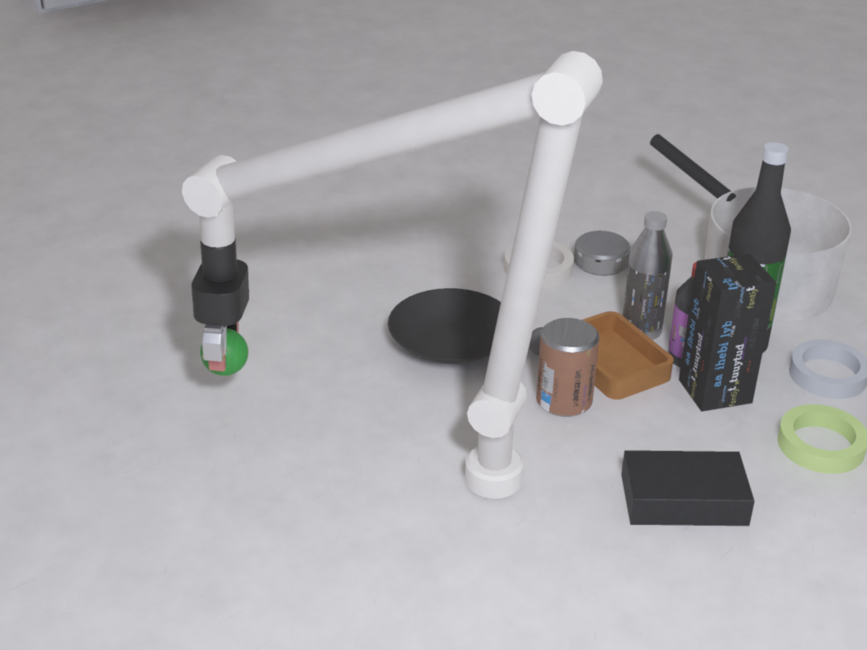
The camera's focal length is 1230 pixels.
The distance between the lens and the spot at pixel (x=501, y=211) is 204 centimetres.
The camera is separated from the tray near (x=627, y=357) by 169 centimetres.
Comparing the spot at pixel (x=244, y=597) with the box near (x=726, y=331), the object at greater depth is the box near (x=726, y=331).
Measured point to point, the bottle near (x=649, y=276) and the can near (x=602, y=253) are 20 centimetres apart.
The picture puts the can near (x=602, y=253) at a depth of 186 centimetres.
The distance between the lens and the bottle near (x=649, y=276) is 167 centimetres.
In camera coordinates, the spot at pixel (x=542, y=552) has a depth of 139 centimetres.
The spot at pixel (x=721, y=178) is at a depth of 214 centimetres.
